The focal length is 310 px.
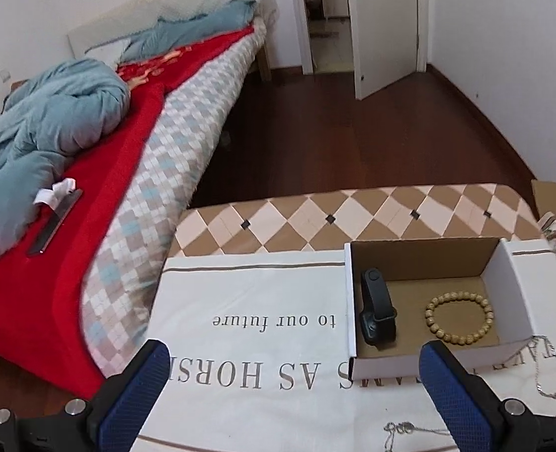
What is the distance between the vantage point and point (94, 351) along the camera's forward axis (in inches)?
13.93

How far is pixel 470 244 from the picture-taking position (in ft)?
0.92

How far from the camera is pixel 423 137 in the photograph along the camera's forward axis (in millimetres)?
1321

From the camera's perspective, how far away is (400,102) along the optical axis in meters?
1.59

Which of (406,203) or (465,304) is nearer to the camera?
(465,304)

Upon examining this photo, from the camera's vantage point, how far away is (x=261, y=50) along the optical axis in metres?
1.92

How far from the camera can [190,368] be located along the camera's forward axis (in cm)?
30.5

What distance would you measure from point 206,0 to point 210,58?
998 millimetres

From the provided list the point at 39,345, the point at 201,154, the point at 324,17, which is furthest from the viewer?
the point at 324,17

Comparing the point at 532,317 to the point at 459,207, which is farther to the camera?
the point at 459,207

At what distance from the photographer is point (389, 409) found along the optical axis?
240 mm

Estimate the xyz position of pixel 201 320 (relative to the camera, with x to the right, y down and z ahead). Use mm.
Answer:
(-92, 112, 346)

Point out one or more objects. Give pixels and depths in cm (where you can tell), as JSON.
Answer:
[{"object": "door", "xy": [386, 0], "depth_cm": 134.8}, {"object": "red blanket", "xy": [77, 234], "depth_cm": 42.3}, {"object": "wooden bead bracelet", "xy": [459, 319]}, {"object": "black wristband", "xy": [376, 305], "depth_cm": 26.8}, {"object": "open cardboard box", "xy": [510, 283], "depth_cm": 24.5}]

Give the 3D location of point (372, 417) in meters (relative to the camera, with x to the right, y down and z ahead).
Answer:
(0.089, 0.181, 0.238)

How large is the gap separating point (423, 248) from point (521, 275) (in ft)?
0.56

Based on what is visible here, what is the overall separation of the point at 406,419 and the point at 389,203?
0.966 feet

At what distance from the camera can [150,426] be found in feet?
0.85

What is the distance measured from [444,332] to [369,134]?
1273 millimetres
